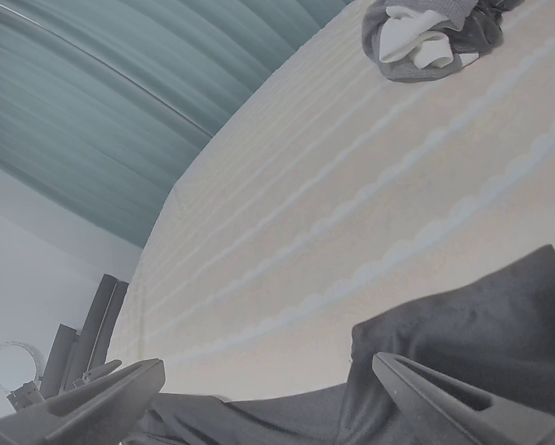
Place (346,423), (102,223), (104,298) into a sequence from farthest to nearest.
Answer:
1. (102,223)
2. (104,298)
3. (346,423)

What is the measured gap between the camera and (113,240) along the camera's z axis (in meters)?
2.143

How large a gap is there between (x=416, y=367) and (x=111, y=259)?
8.809ft

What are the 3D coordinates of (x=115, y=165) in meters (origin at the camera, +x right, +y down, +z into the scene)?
(-1.325, -0.499, 1.620)

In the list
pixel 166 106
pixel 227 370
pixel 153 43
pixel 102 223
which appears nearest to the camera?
pixel 227 370

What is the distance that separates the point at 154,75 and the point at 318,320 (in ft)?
5.455

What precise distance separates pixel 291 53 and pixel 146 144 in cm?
118.9

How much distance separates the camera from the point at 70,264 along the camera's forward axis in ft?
5.678

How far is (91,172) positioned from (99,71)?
0.887 meters

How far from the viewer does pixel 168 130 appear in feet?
4.870

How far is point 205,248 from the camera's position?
0.464 metres

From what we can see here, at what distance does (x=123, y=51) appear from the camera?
1067mm

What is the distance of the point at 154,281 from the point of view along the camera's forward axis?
652 mm

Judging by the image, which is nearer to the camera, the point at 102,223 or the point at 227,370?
the point at 227,370

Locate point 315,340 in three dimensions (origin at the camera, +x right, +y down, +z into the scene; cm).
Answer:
(3.3, 9.7, 17.5)

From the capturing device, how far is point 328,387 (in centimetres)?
14.2

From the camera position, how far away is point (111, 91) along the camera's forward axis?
1226 millimetres

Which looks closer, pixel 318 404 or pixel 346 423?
pixel 346 423

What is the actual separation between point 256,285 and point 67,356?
2296mm

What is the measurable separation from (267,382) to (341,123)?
13.39 inches

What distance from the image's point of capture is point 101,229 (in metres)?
2.081

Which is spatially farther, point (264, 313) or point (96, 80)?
point (96, 80)

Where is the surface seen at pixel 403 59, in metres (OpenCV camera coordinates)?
(0.160, -0.207, 0.240)
